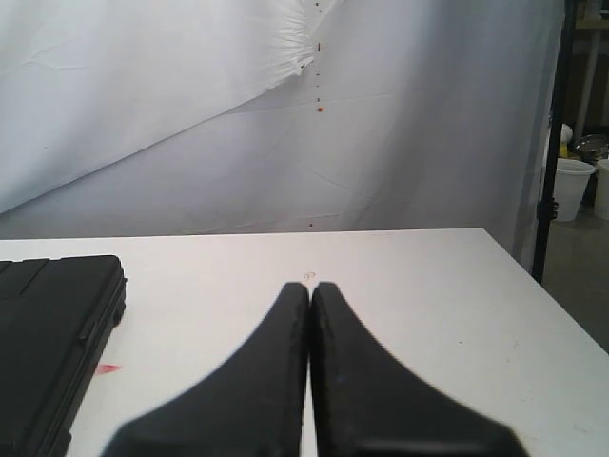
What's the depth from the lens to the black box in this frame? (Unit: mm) 422 mm
